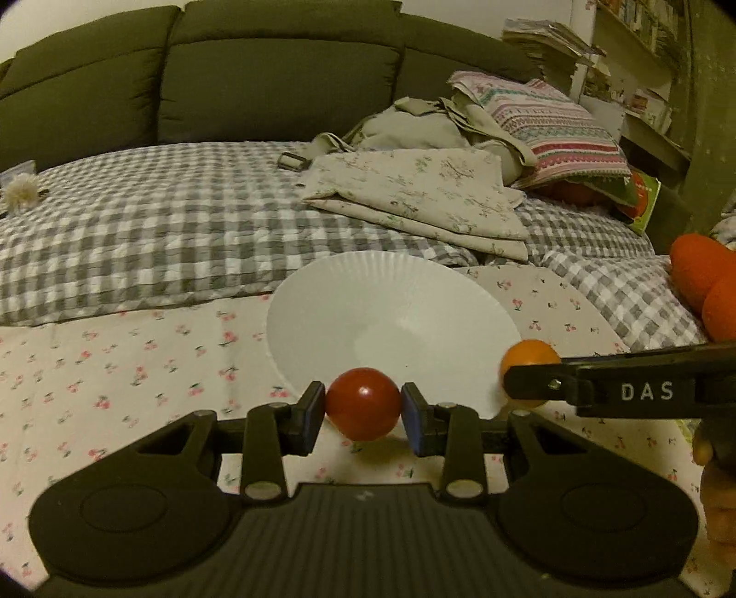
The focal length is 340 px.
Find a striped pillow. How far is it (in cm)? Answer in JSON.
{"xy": [552, 123], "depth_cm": 51.5}
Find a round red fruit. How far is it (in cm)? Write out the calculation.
Pixel: (363, 403)
Edges: (338, 376), (390, 432)
Span in pixels = sqrt((390 - 338)**2 + (432 - 376)**2) = 76 px
True span ~ 3.5 cm
Depth = focal length * true span / span in pixels = 340 * 3.5 / 76 = 15.7 cm
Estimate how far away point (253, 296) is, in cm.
32.6
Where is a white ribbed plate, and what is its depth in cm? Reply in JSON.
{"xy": [368, 294], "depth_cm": 33.2}
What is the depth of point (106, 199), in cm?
33.4
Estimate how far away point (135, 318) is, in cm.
28.2
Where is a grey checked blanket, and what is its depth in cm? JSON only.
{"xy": [137, 229], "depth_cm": 30.1}
